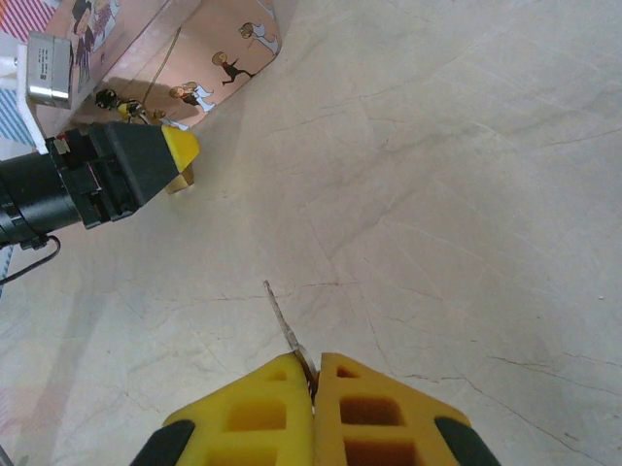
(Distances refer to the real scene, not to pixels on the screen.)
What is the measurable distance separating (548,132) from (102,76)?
284 millimetres

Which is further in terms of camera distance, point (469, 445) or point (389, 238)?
point (389, 238)

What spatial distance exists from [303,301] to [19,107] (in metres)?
0.226

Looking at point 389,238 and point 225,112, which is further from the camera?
point 225,112

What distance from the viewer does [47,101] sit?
259 mm

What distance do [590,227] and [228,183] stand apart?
236 millimetres

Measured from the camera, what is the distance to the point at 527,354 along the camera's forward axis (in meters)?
0.160

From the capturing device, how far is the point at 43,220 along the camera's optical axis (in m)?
0.258

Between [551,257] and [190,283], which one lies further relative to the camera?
[190,283]

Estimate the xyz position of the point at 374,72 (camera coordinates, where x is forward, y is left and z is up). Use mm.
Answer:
(237, -43, 101)

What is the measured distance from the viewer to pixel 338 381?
7.6 cm

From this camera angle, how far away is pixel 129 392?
1.097 feet

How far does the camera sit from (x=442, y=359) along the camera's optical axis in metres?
0.181

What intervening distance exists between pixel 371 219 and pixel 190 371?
184 mm

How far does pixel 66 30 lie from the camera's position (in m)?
0.350

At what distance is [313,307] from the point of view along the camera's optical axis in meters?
0.232

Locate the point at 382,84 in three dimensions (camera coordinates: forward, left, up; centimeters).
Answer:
(23.2, -4.6, 9.1)

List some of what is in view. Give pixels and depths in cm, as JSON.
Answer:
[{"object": "key", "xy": [282, 316], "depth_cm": 24.1}]
